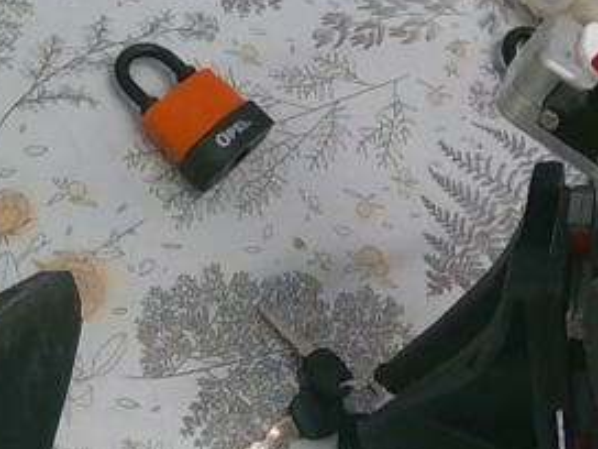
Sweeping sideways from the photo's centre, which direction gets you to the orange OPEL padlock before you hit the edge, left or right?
Left
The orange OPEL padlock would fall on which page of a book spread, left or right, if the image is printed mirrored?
Right
